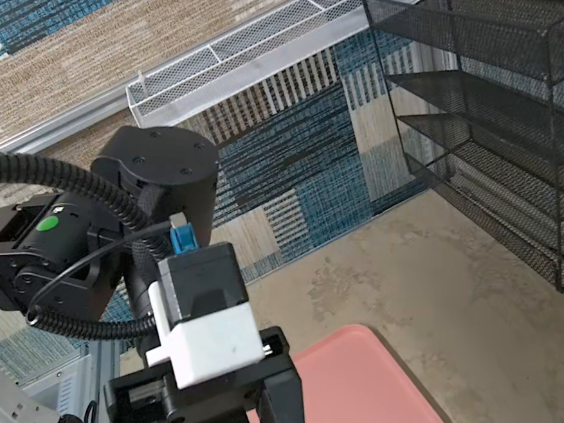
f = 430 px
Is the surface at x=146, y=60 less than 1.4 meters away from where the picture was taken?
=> Yes.
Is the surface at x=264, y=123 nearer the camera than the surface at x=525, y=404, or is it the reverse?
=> The surface at x=525, y=404.
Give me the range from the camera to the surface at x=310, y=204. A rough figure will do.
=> 0.89 meters.
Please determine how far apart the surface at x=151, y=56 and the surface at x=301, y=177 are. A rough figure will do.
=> 0.34 meters.
